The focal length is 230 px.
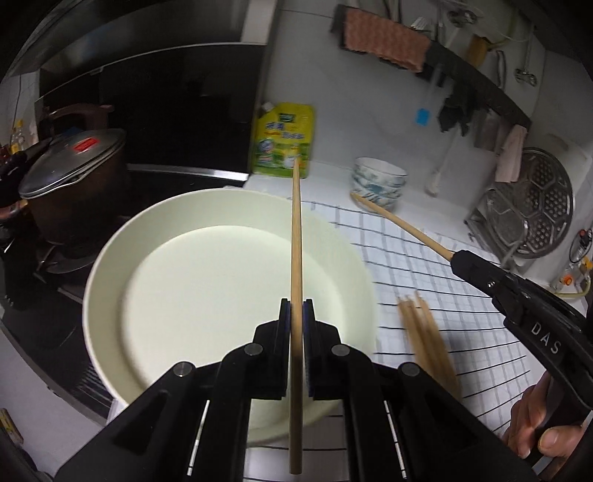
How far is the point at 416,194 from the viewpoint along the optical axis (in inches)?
21.82

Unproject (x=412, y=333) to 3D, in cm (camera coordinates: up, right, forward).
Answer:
(-11.9, 16.3, 27.3)

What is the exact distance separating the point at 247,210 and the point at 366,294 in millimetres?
193

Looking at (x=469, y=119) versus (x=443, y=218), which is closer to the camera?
(x=469, y=119)

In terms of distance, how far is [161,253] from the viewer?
26.0 centimetres

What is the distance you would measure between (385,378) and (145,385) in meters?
0.208

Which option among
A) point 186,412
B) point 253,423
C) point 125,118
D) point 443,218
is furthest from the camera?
point 443,218

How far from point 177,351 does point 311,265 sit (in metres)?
0.196

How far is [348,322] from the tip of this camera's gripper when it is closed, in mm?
132

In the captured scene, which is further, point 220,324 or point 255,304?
point 255,304

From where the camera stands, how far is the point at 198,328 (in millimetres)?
208

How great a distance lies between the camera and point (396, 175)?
0.395 metres

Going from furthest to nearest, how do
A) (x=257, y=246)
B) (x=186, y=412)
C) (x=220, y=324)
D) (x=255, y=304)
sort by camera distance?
(x=257, y=246) → (x=255, y=304) → (x=220, y=324) → (x=186, y=412)

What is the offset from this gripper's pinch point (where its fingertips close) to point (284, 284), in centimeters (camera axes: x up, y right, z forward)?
(-0.9, -1.4, 14.0)

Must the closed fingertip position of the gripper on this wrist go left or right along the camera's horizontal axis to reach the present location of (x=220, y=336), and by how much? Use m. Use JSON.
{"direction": "left", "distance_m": 0.076}

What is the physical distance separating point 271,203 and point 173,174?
0.323 meters

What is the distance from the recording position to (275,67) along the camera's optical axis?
0.378 meters

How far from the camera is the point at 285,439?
6.27 inches

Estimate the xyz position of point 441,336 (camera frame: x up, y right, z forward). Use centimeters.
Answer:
(-13.5, 22.5, 27.9)

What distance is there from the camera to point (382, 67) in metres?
0.354

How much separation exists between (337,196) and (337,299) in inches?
11.64

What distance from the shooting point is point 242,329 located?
21.9 centimetres

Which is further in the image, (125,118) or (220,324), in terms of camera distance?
(125,118)

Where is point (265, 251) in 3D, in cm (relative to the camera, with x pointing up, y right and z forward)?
(-0.4, -4.1, 30.1)

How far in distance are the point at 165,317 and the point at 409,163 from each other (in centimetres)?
60.2

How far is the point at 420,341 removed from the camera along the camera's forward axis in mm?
266

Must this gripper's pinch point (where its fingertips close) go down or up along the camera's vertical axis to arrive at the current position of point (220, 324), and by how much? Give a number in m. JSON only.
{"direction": "down", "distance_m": 0.044}
